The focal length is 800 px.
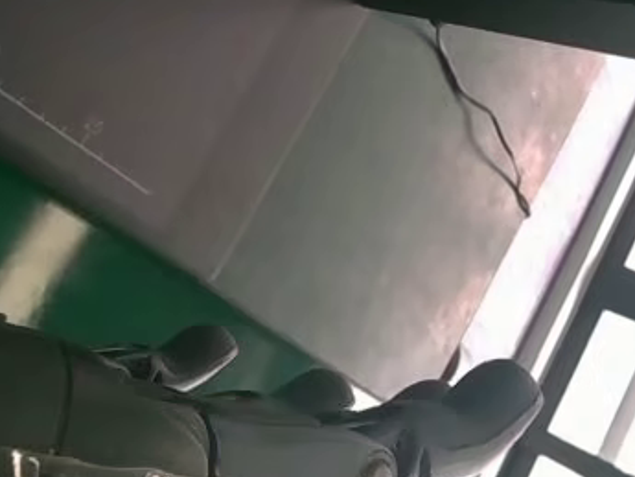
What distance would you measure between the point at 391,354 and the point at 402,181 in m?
0.13

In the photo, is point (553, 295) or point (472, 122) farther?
point (553, 295)

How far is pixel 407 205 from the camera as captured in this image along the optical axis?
1.641 feet

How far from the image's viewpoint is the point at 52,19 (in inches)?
9.76

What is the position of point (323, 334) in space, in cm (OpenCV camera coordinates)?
(0.3, 5.7, 47.7)

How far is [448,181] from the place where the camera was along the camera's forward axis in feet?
1.73

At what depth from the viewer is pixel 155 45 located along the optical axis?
11.06 inches

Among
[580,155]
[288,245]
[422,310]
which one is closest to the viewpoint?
[288,245]

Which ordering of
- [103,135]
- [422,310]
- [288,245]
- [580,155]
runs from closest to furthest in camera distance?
[103,135], [288,245], [422,310], [580,155]

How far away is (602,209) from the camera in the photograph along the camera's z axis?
2.33m

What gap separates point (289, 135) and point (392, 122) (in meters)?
0.13

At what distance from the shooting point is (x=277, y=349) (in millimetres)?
474

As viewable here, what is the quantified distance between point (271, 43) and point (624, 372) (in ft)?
7.61

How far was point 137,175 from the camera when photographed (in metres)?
0.29

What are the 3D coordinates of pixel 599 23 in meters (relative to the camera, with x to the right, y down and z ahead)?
(0.096, -0.074, 0.266)

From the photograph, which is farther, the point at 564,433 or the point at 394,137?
the point at 564,433

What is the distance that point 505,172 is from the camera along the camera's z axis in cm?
58.7

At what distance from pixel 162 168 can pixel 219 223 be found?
0.04 metres

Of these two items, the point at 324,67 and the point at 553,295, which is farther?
the point at 553,295

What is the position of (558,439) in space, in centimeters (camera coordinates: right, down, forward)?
(71.7, 59.5, 238.8)

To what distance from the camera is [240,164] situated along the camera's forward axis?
0.33 m

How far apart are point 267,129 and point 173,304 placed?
11.4 centimetres

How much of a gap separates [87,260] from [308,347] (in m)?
0.16
